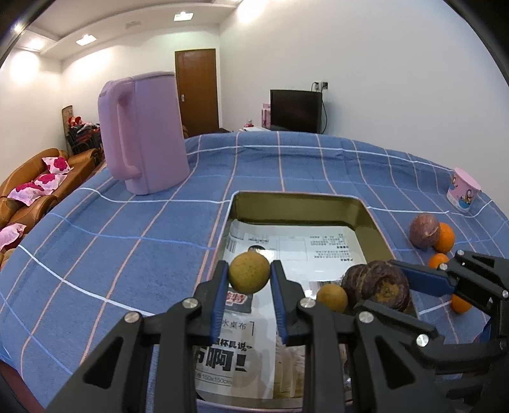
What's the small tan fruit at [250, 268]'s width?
0.024 metres
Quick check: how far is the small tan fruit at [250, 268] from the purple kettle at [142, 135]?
0.282 metres
